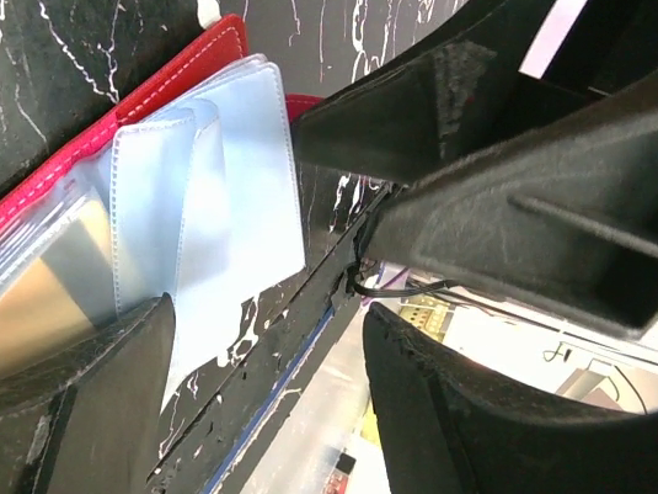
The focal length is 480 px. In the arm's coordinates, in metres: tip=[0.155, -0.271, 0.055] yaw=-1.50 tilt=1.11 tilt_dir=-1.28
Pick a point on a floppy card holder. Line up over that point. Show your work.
Floppy card holder: at (188, 57)
Where the gripper would land: (213, 292)
Offset right in the picture ≈ 0.022 m, ignoring height (the point only appears left of the landing spot because of the viewpoint)
Offset up in the picture ≈ 0.066 m
Picture right, in the arm's axes = (cos(yaw), sin(yaw)) = (cos(-1.50), sin(-1.50)) = (0.071, -0.997)
Picture up, in the arm's axes = (-sin(yaw), cos(yaw)) = (0.997, 0.071)
Move = offset right × picture right + offset up × picture up = 0.022 × (0.071, -0.997) + 0.066 × (0.997, 0.071) = (0.067, -0.017) m
Goal = tip + move = (0.155, -0.271) + (0.067, -0.017) = (0.222, -0.288) m
Distance to move = √(0.067² + (-0.017)²) = 0.069 m
Lined up to begin with (within 0.02 m)? 0.069 ≥ 0.02, so no
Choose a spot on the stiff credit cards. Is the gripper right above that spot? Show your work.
Stiff credit cards: at (16, 322)
Where the gripper would land: (213, 292)
Offset right in the picture ≈ -0.055 m
Offset up in the picture ≈ 0.033 m, ignoring height (the point only appears below the landing spot because of the viewpoint)
Picture right, in the arm's axes = (cos(yaw), sin(yaw)) = (cos(-1.50), sin(-1.50)) = (0.071, -0.997)
Picture up, in the arm's axes = (-sin(yaw), cos(yaw)) = (0.997, 0.071)
Move = offset right × picture right + offset up × picture up = -0.055 × (0.071, -0.997) + 0.033 × (0.997, 0.071) = (0.029, 0.057) m
Goal = tip + move = (0.155, -0.271) + (0.029, 0.057) = (0.184, -0.214) m
Distance to move = √(0.029² + 0.057²) = 0.064 m
Lined up (within 0.02 m)? 0.064 ≥ 0.02, so no
